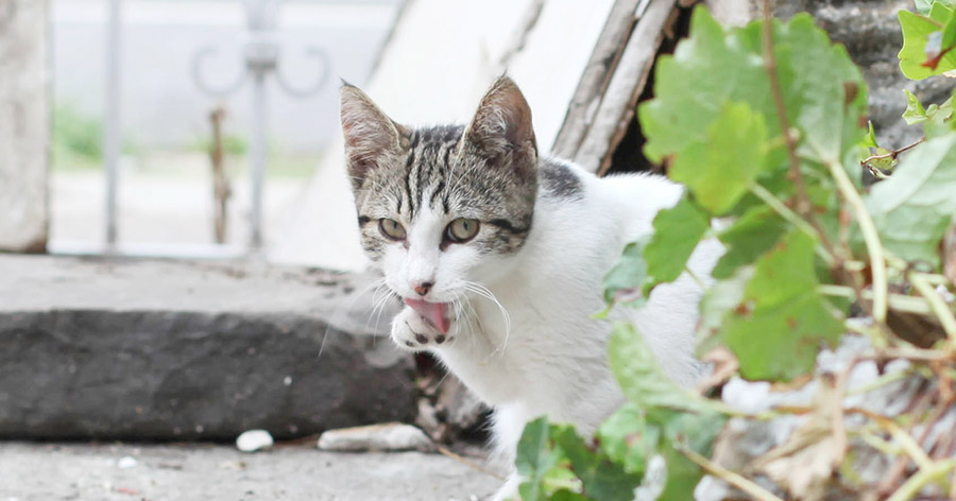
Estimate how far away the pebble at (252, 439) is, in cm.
239.8
